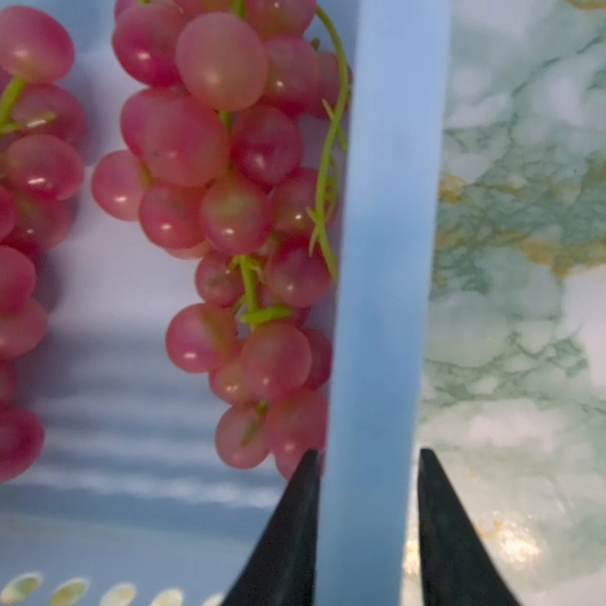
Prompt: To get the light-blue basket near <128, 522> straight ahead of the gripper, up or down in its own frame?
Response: down

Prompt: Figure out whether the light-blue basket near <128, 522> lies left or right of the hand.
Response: left

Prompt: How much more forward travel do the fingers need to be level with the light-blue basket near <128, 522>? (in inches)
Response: 0.6

